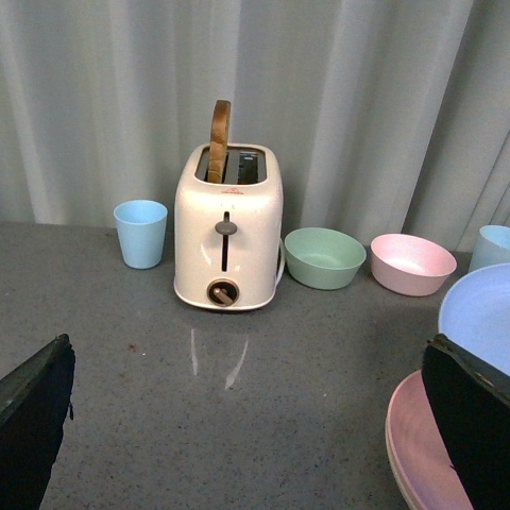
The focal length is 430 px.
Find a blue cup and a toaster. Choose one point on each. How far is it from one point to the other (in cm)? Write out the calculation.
Blue cup: at (147, 244), depth ≈ 62.7 cm
Toaster: at (228, 255), depth ≈ 50.0 cm
Offset across the image ≈ 11.6 cm
Depth offset = 62.7 - 50.0 = 12.7 cm
Distance = sqrt(offset across the image^2 + depth offset^2) = sqrt(11.6^2 + 12.7^2) = 17.2 cm
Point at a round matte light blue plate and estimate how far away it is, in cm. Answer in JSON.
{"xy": [493, 313], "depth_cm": 40.1}
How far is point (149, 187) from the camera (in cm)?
70.7
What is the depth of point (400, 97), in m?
0.60
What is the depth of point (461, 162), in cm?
64.3
